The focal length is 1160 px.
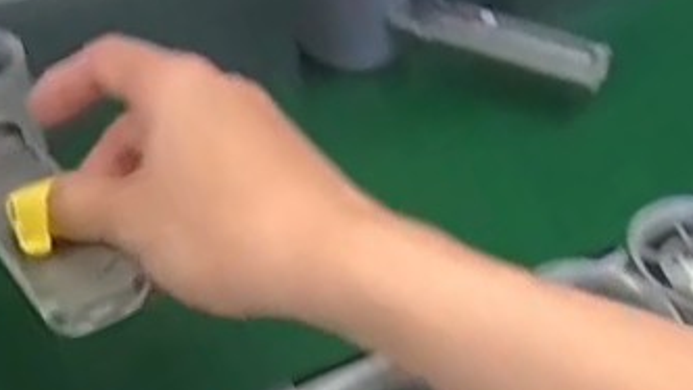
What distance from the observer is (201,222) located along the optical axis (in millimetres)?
330

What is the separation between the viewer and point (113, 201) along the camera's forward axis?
13.92 inches

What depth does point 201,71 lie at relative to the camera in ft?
1.16

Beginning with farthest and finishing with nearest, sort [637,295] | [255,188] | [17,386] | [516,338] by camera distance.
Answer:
1. [17,386]
2. [637,295]
3. [255,188]
4. [516,338]

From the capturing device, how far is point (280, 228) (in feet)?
1.04

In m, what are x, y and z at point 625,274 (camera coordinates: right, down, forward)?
(0.095, 0.027, 0.393)

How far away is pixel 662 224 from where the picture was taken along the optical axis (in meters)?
0.42

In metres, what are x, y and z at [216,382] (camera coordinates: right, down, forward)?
(-0.060, 0.087, 0.544)

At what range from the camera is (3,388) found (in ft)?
1.75

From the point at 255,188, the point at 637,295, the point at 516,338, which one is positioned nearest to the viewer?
the point at 516,338

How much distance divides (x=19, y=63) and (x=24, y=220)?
82mm

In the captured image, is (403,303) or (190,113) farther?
(190,113)

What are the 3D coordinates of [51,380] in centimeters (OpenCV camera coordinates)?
(-13.3, 8.4, 53.6)

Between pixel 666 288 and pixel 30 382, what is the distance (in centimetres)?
29.2

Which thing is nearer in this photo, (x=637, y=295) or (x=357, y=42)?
(x=637, y=295)

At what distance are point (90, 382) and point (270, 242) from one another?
0.829 feet

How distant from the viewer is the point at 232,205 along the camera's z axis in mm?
325

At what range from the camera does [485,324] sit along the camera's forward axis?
28.0 cm

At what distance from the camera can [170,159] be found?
1.113 feet

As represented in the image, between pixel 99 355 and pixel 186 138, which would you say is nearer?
pixel 186 138

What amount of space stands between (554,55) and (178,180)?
0.933 feet
